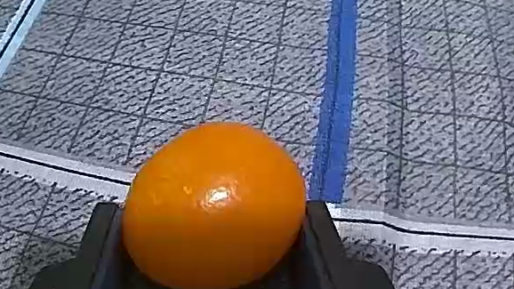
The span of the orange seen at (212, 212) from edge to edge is thirty-seven millimetres.
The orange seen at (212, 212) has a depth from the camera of ninety-nine millimetres.
